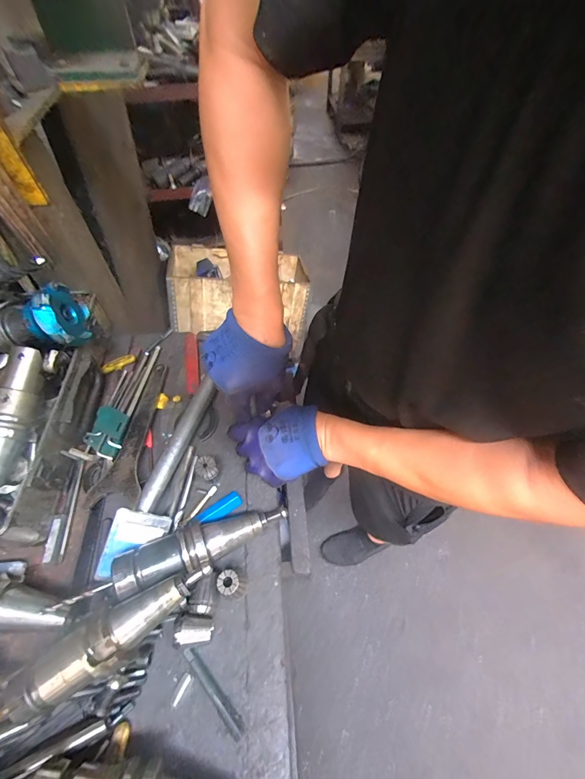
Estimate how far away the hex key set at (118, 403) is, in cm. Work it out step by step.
Opposite edges: (158, 345), (102, 459)
Physical span ≈ 19.6 cm
Span in the image = sqrt((158 - 102)^2 + (459 - 345)^2) = 127 px
Focal length ≈ 350 px
Depth = focal length * physical span / span in the image = 350 * 19.6 / 127 = 54.0 cm
